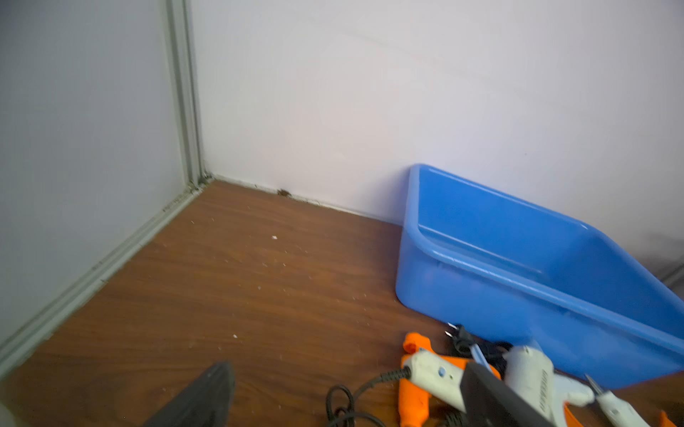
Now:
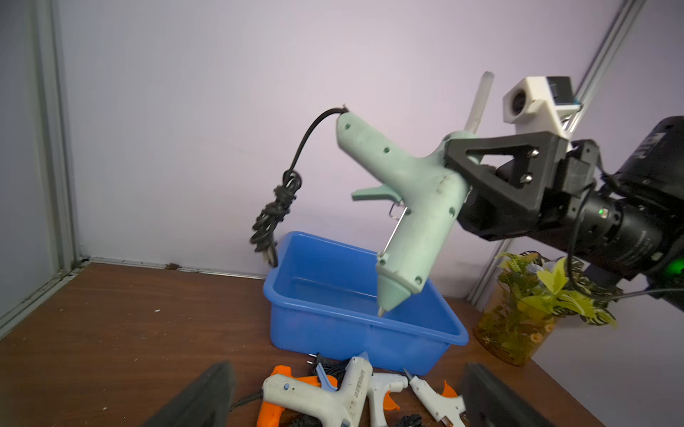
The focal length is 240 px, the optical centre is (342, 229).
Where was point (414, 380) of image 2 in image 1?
[608, 397]
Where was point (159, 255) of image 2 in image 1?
[271, 179]
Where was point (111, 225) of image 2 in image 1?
[229, 142]
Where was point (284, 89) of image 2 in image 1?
out of view
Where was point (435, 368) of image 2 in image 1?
[624, 382]
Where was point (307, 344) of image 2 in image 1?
[447, 310]
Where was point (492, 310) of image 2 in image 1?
out of view
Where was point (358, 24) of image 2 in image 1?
out of view
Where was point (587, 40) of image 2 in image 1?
out of view
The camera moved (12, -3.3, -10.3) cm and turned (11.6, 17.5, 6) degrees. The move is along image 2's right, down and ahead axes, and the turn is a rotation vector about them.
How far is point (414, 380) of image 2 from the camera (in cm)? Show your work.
Same point in image 1: (608, 397)
Lens distortion: small, but non-square pixels can throw off triangulation
Estimated depth ≈ 44.7 cm
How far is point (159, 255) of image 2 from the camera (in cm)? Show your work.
Same point in image 1: (271, 179)
Lens distortion: small
Corrected for the turn = (271, 179) rotated by (-11.6, -17.5, -6) degrees = (180, 238)
Disparity in x = 180 - 159 = 21 px
Pixels from centre = 180 - 342 = -162 px
Depth = (focal length * move right - pixels from centre * move ahead) / disparity = (240 * 12 - (-162) * (-10.3)) / 21 = (2880 - 1668.6) / 21 = 1211.4 / 21 = 57.7 cm
